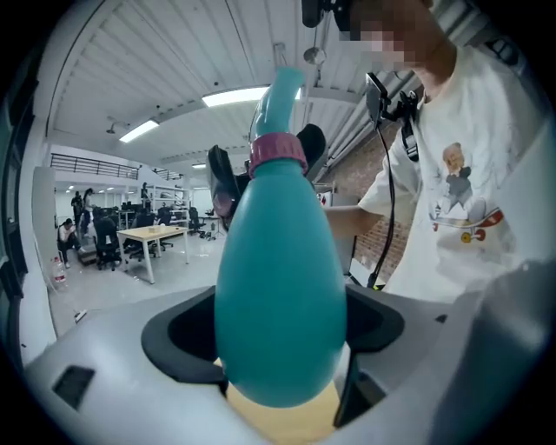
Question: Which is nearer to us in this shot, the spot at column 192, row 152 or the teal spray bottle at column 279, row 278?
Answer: the teal spray bottle at column 279, row 278

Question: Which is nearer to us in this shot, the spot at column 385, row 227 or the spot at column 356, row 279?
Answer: the spot at column 385, row 227

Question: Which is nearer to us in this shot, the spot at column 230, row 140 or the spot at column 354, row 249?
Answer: the spot at column 354, row 249

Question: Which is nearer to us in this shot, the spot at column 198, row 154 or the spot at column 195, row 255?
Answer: the spot at column 195, row 255

